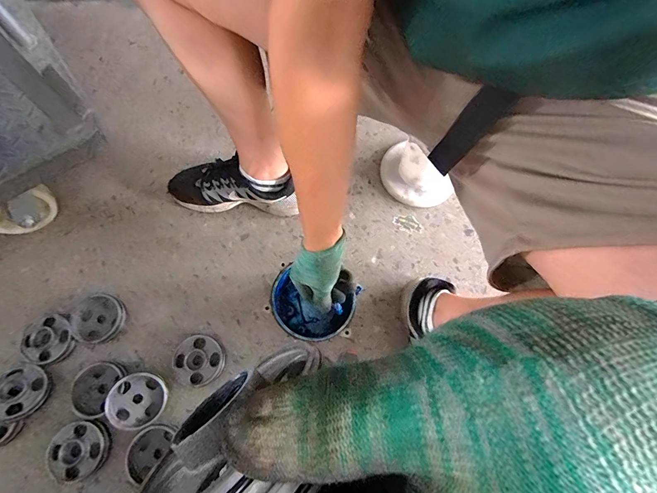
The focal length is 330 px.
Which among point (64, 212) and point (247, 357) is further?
point (64, 212)

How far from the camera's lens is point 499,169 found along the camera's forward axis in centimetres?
36.0

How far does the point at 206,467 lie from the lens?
112 mm

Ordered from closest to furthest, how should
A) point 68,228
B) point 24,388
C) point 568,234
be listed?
1. point 568,234
2. point 24,388
3. point 68,228

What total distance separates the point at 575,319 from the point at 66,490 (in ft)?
2.475

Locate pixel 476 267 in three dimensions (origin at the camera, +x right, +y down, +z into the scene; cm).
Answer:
(30.1, 4.3, 67.3)

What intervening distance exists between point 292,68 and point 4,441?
0.731m

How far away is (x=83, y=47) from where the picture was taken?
83.6cm

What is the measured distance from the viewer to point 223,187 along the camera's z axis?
0.642m

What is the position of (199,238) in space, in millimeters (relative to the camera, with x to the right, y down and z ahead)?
(-269, -17, 685)

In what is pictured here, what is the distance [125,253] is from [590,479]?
0.759 m

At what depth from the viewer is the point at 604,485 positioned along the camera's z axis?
6.7cm

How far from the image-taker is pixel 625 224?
0.815 feet

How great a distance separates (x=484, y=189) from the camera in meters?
0.385

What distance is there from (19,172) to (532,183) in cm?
72.4

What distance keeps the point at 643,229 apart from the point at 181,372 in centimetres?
64.6

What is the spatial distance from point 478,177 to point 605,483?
0.373 meters

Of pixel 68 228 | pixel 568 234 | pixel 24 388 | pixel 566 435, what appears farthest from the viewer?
pixel 68 228

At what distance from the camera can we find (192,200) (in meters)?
0.654

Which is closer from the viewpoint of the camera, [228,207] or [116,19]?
[228,207]

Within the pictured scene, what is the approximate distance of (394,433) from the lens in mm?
77

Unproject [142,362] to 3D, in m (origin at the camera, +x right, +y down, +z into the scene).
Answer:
(-0.337, 0.210, 0.596)
